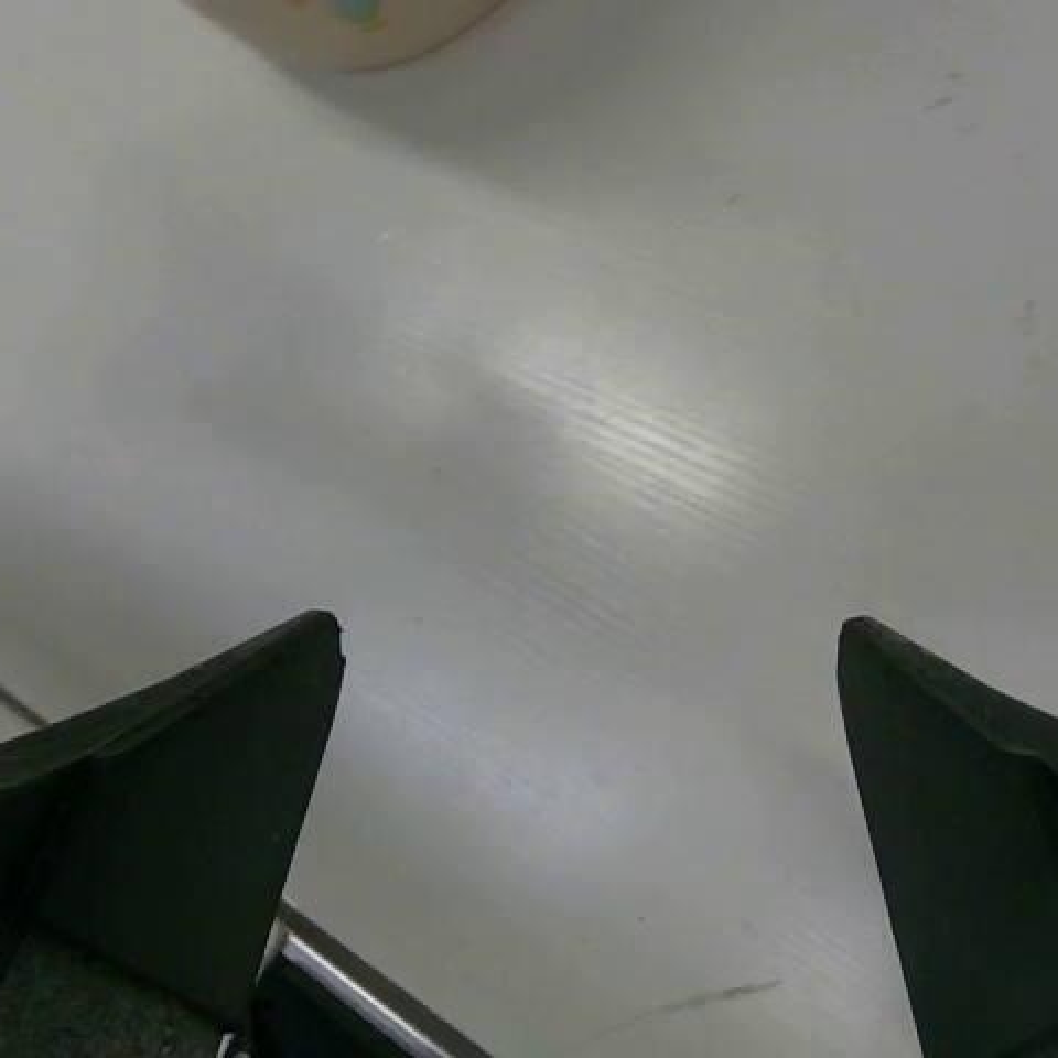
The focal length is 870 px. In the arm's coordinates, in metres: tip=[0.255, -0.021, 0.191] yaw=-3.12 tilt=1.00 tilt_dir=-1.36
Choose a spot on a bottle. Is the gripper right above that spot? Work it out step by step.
Bottle: at (327, 34)
Spot straight below the gripper: (741, 621)
Offset right in the image ≈ -0.161 m
Offset up in the image ≈ 0.239 m
Image right, in the arm's axes = (cos(yaw), sin(yaw)) = (cos(-3.12), sin(-3.12)) = (-1.000, -0.022)
Image up, in the arm's axes = (-sin(yaw), cos(yaw)) = (0.022, -1.000)
Move = offset right × image right + offset up × image up = -0.161 × (-1.000, -0.022) + 0.239 × (0.022, -1.000) = (0.166, -0.235) m
New position = tip + move = (0.255, -0.021) + (0.166, -0.235) = (0.421, -0.256) m
Length of the move = √(0.166² + (-0.235)²) = 0.288 m
Lined up (within 0.02 m)? 0.288 ≥ 0.02, so no
